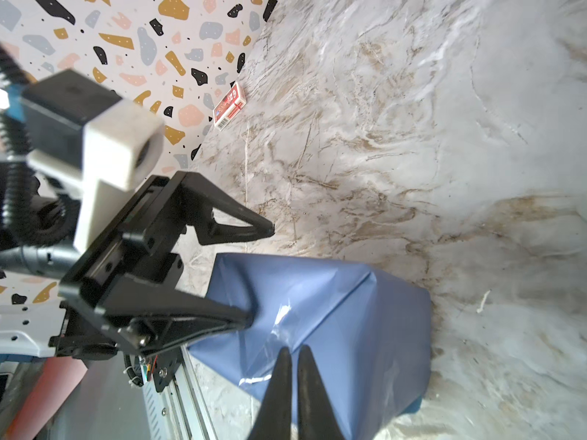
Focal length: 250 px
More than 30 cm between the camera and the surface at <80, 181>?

Nope

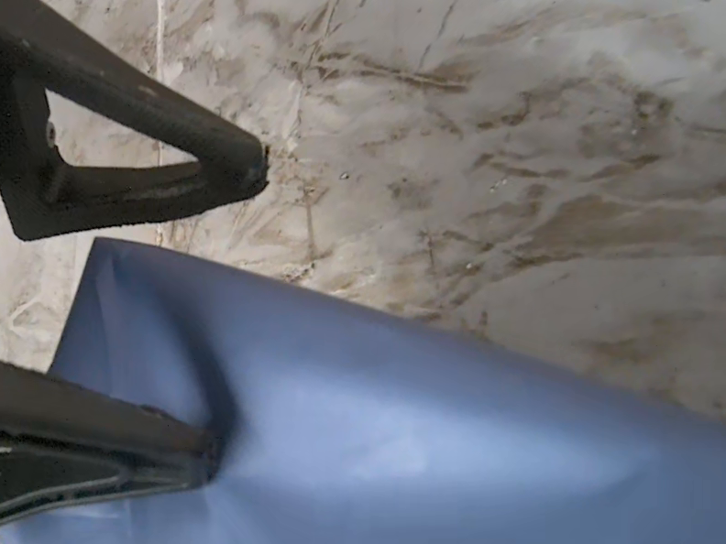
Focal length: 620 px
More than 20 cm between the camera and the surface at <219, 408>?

Nope

